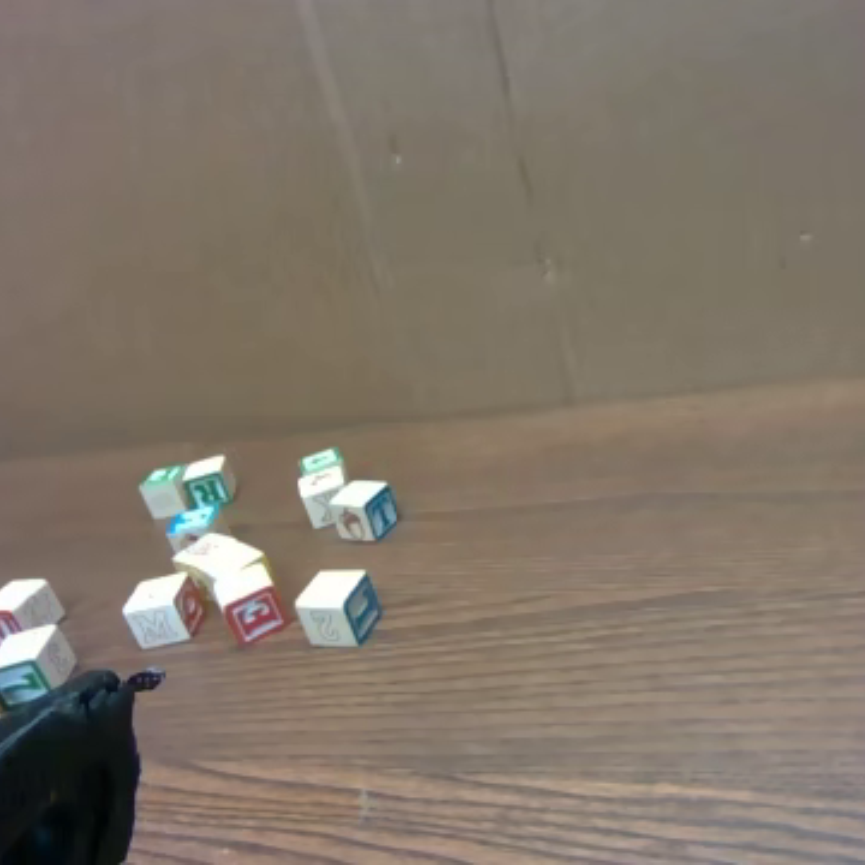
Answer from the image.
<question>In the camera view, which horizontal direction from the smooth wooden cube at [162, 611] is the gripper in? Answer in JSON.</question>
<answer>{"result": "right"}</answer>
<question>Relative to the lettered cube at [30, 664], is the gripper on the right? Answer in JSON.</question>
<answer>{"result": true}</answer>
<question>Advancing 0.6 meters: do the gripper fingertips stop short of the smooth wooden cube at [162, 611]? Answer in JSON.</question>
<answer>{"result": false}</answer>
